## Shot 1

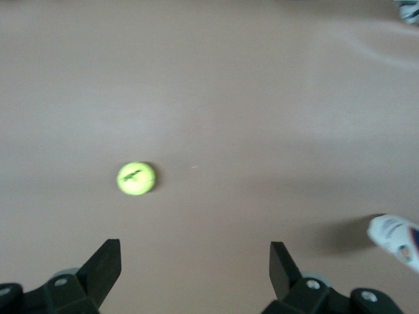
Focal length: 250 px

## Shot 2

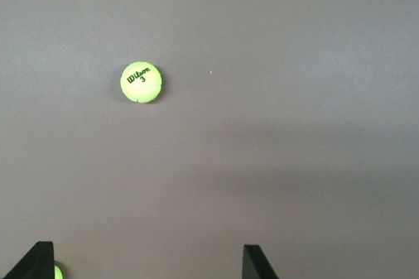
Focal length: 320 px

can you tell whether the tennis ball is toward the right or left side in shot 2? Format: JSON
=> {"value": "left"}
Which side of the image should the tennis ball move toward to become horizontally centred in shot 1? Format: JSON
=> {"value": "right"}
